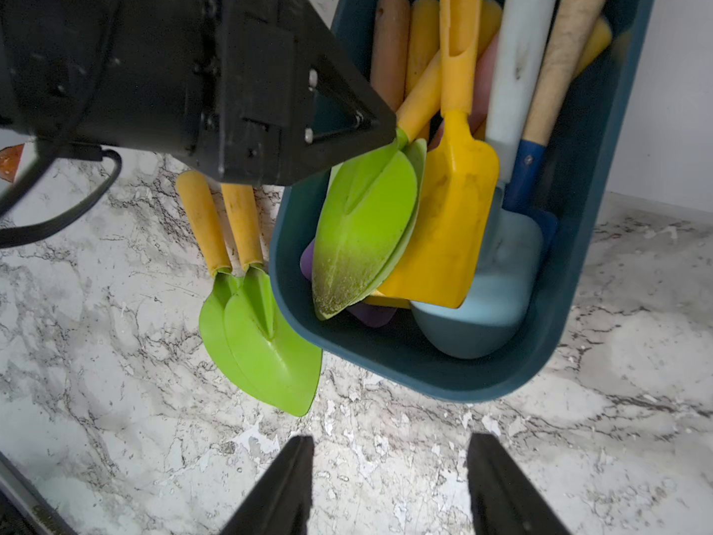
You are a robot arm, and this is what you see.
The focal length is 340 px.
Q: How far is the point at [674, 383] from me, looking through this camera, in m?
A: Roughly 0.169 metres from the viewpoint.
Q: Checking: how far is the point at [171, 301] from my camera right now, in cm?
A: 33.3 centimetres.
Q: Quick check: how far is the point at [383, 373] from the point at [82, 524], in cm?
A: ~38.4 centimetres
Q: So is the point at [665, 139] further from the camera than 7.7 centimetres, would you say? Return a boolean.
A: true
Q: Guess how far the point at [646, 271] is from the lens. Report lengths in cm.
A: It's 17.9 centimetres away.
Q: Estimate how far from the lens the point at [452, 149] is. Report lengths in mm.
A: The depth is 173 millimetres.
